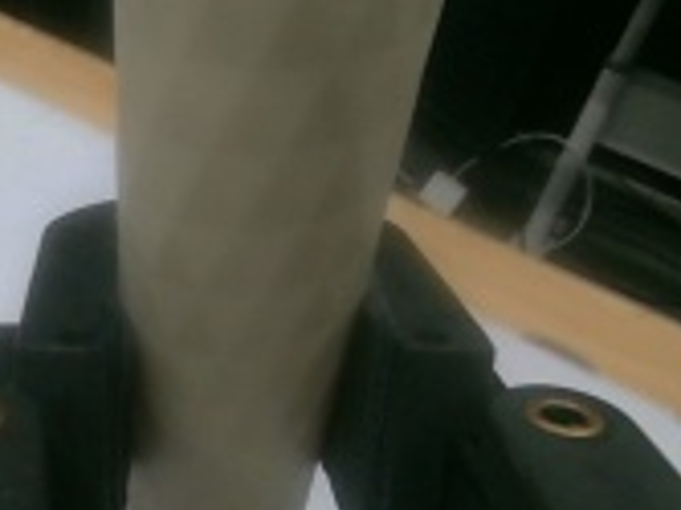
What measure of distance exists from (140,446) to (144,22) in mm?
48

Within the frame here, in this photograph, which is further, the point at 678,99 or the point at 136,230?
the point at 678,99

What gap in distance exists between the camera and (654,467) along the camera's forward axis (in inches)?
2.83

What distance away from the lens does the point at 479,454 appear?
0.077 meters

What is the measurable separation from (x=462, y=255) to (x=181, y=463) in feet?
1.257

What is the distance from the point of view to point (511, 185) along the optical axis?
1750mm

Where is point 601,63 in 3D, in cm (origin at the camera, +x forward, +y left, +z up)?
(158.6, -41.6, 31.7)

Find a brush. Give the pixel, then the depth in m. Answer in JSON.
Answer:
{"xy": [279, 132], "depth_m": 0.066}

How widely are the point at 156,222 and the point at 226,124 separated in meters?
0.013

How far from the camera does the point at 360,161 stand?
0.071m

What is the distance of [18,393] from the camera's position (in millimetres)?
71

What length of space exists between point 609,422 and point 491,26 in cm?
168.5

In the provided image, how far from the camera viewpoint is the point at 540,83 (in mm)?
1672

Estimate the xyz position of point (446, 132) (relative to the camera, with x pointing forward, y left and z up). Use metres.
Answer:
(1.834, -0.197, 0.241)

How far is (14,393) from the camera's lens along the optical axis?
7.0 cm

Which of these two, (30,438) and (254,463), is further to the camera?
(254,463)

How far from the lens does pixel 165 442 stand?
0.090 meters

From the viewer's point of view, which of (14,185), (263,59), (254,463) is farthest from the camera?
(14,185)
